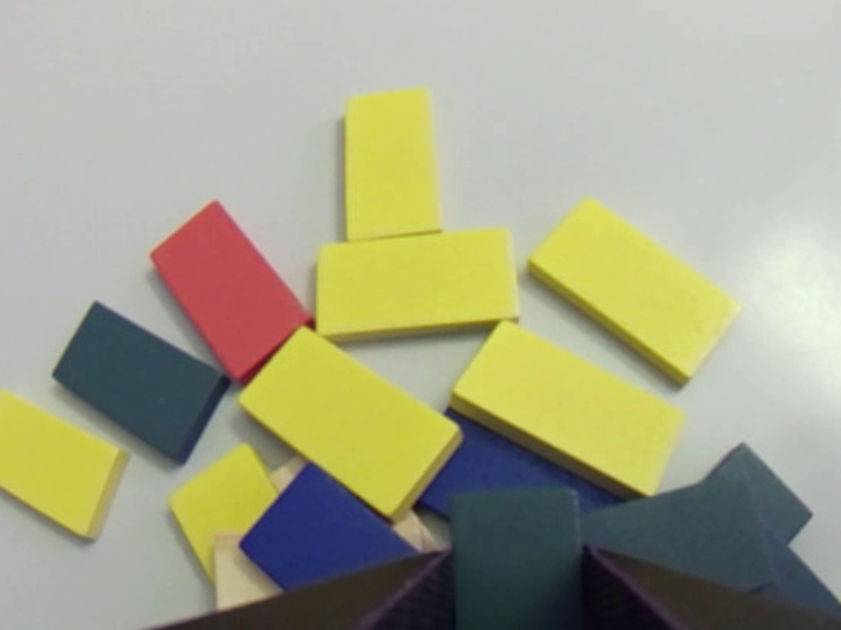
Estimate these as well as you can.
1. Tell me how long the yellow brick at (601, 263) is, end to end. I need it in centimeters.
4.1
2. So how far away from us is the dark green domino brick at (127, 372) in this picture in centimeters?
13.8
